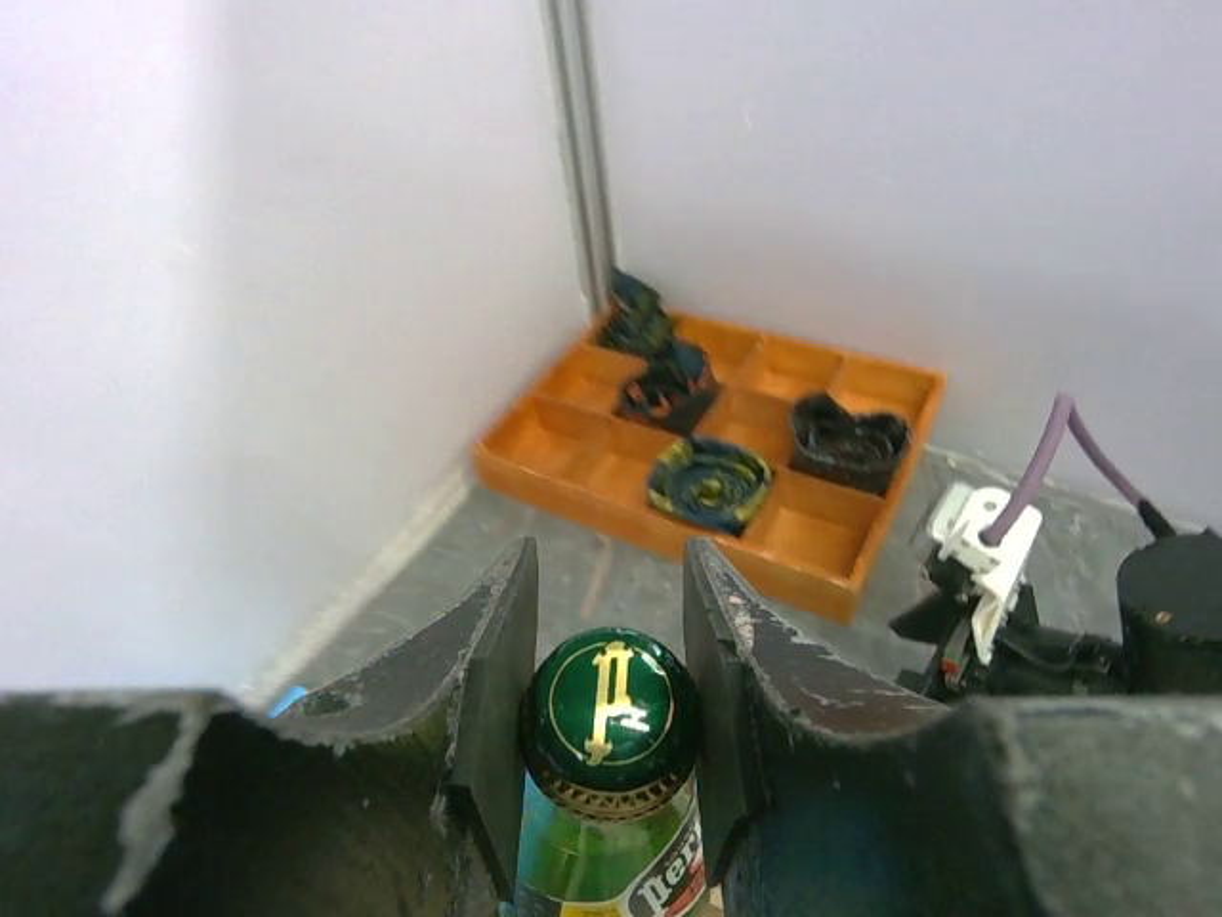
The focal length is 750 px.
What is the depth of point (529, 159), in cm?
64.8
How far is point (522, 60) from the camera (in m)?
0.604
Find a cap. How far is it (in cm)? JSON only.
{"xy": [608, 705], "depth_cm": 10.5}
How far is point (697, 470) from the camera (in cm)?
61.1
